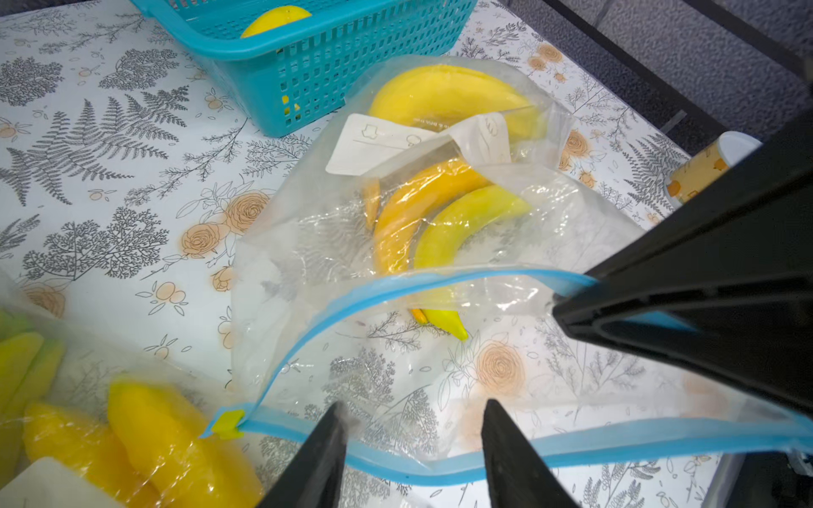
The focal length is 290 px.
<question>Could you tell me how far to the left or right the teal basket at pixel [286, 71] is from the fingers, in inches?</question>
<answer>Left 3.8 inches</answer>
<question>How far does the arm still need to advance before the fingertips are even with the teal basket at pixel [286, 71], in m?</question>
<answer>0.192 meters</answer>
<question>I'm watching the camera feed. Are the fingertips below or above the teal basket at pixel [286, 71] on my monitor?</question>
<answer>Below</answer>
